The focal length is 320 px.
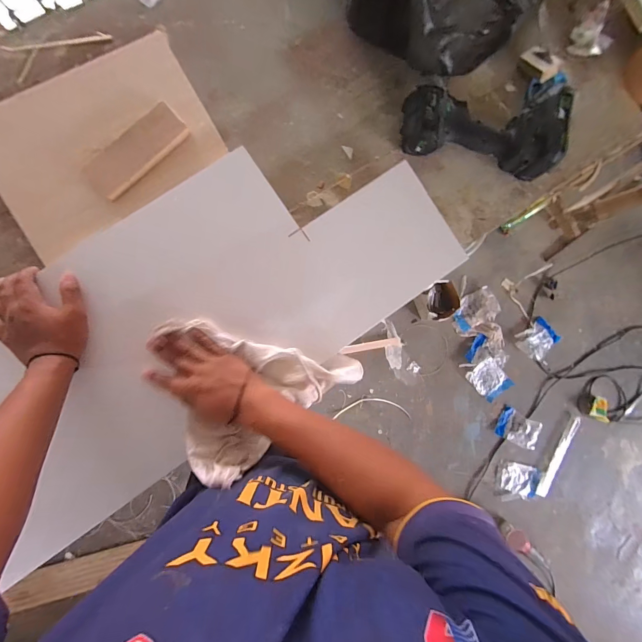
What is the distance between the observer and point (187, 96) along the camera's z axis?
1.535 feet

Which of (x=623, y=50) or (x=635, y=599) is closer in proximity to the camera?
(x=623, y=50)

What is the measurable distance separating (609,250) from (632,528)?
1270 millimetres

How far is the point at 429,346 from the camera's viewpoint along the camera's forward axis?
1.368m

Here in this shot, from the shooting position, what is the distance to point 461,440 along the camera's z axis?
1397 millimetres

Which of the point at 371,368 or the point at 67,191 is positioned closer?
the point at 67,191

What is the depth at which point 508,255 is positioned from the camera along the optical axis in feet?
4.725

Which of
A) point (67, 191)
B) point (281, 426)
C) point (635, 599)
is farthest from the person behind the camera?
point (635, 599)

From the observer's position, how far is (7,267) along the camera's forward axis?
46.4 cm

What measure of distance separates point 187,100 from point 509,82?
0.529m

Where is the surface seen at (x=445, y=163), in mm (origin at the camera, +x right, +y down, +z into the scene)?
(209, -264, 542)

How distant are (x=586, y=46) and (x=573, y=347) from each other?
1.287m

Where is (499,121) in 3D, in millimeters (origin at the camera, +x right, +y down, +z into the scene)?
(304, -341, 551)

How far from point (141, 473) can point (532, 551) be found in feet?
5.628

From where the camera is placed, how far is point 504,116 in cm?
55.2

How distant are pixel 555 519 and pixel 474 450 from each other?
52.2 cm

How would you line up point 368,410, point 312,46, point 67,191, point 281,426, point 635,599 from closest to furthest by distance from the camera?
point 281,426 → point 67,191 → point 312,46 → point 368,410 → point 635,599

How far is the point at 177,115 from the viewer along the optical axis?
1.514 ft

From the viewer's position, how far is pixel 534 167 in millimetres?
500

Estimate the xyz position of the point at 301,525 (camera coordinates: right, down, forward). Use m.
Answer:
(-0.018, 0.188, 0.297)

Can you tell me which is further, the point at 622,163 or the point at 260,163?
the point at 622,163

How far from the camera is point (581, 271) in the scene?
1.416 meters

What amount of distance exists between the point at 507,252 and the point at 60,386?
160.5cm
